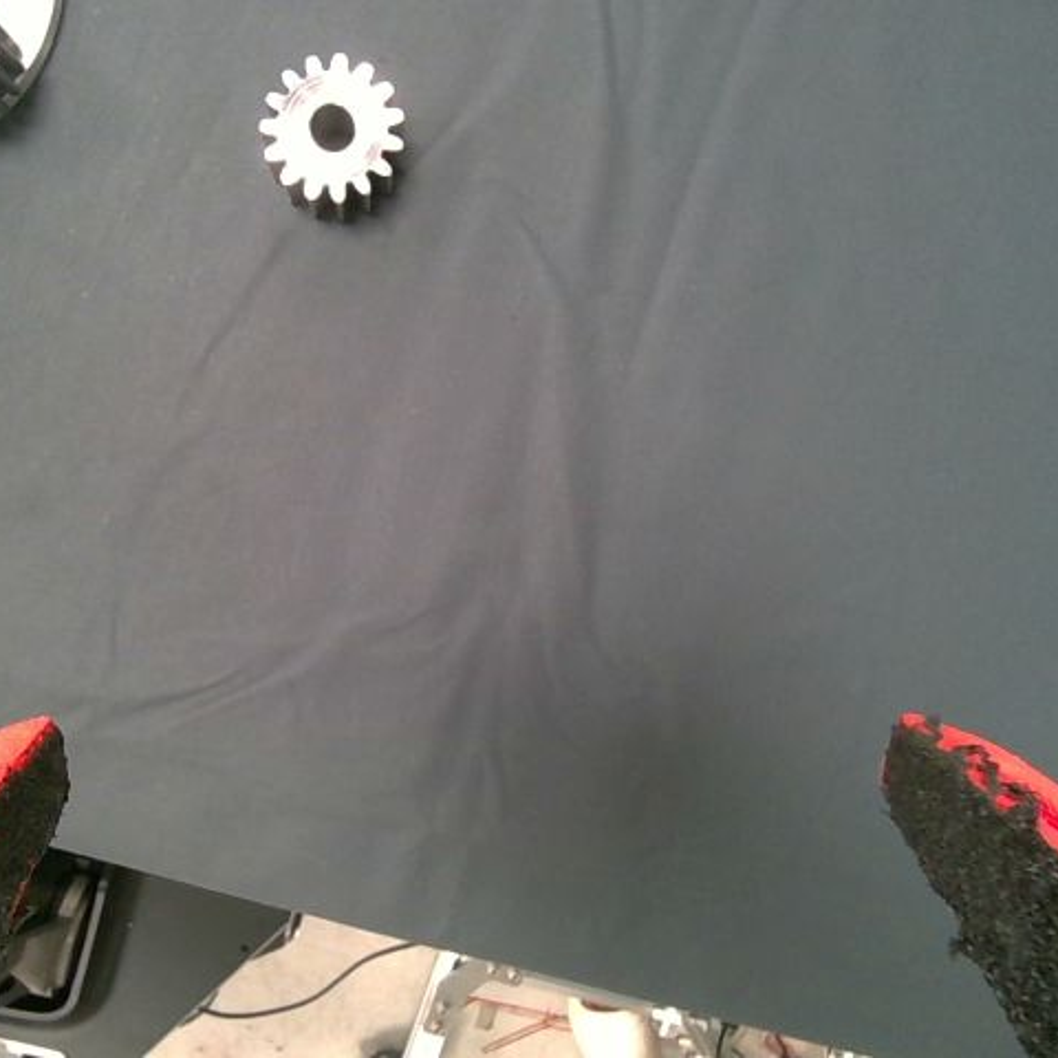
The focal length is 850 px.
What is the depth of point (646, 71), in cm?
33.1
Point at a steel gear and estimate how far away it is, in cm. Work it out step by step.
Pixel: (331, 137)
Opposite edges: (310, 207), (350, 65)
Size in the image = sqrt((350 - 310)**2 + (207 - 65)**2) = 148 px
Real size ~ 5.1 cm
Depth = focal length * real size / size in the image = 850 * 5.1 / 148 = 29.3 cm
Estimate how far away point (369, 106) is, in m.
0.30
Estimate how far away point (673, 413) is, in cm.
35.1
